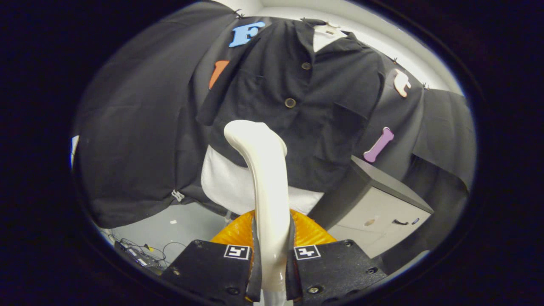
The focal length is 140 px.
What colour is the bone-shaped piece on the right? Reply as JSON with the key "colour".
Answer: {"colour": "purple"}
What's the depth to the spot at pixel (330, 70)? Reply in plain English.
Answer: It's about 10.0 in away.
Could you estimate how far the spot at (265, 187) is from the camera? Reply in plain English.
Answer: It's 4.5 in away.
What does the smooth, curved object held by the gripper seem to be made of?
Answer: It seems to be made of glossy plastic.
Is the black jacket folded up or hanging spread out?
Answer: Hanging spread out
